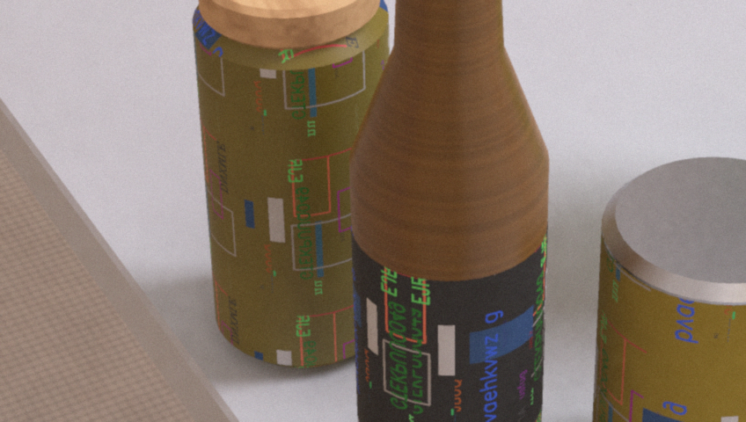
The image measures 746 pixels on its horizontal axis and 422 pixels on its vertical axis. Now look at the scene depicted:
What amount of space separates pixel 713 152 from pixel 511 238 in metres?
0.274

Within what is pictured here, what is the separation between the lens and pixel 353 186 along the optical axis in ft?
2.225

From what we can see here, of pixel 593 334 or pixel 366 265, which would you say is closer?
pixel 366 265

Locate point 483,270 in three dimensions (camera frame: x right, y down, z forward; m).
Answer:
(0.032, 0.017, 0.672)

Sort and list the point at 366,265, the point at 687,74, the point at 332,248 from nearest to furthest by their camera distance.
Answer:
the point at 366,265 → the point at 332,248 → the point at 687,74

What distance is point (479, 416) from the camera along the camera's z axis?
705mm

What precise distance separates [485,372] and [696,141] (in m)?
0.266

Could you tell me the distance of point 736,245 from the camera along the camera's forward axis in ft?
2.269

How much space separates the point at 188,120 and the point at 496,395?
0.290 meters

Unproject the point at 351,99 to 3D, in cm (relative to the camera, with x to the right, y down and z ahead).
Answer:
(-0.7, -3.7, 75.3)

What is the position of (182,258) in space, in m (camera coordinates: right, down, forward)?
(-0.073, 0.018, 0.874)

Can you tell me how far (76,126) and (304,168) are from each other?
0.703 ft

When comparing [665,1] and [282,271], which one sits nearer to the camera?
[282,271]

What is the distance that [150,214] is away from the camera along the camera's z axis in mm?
897

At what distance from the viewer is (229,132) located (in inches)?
29.98

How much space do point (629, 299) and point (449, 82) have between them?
0.097 m

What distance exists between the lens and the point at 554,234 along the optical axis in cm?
88.2

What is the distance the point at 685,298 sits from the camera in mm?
679

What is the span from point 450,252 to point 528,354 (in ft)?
0.183

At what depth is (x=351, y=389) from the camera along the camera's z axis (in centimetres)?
81.0

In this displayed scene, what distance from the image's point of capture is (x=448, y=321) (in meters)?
0.681

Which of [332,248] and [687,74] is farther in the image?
[687,74]

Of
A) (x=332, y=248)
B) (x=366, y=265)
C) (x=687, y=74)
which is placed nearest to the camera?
(x=366, y=265)
